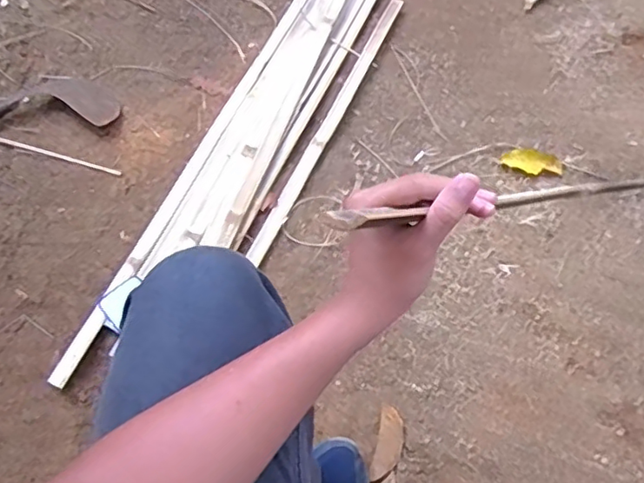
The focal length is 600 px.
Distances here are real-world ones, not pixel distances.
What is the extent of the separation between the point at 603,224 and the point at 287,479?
73.5 centimetres

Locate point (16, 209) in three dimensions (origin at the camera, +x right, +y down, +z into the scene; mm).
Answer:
(-544, -56, 1049)

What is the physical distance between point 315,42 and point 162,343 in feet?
2.790

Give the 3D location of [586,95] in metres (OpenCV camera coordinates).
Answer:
(0.487, -0.270, 1.119)

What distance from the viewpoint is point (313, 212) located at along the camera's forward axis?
1.020 meters

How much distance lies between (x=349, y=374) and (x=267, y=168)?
38.8 cm

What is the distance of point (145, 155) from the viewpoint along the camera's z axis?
3.597ft

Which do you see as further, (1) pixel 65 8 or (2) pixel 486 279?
(1) pixel 65 8

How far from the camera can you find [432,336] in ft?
2.987

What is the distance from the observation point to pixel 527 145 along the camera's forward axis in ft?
3.524

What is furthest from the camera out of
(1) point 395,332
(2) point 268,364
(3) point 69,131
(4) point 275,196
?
(3) point 69,131

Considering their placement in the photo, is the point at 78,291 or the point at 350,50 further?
the point at 350,50

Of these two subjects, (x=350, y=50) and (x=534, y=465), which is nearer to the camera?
(x=534, y=465)

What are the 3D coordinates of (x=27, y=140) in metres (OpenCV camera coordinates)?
(-0.553, -0.190, 1.108)

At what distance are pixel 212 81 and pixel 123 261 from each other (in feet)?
1.332

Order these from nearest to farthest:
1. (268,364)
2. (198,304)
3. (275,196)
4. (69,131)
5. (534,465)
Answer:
(268,364) → (198,304) → (534,465) → (275,196) → (69,131)

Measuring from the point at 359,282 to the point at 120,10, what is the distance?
3.514 ft

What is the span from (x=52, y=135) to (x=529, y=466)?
987 millimetres

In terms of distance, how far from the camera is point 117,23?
1.244 metres

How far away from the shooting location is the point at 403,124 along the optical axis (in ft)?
3.639

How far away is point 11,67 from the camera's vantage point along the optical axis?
1.187 metres

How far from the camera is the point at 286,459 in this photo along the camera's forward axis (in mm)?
490

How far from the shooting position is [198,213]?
1010 millimetres
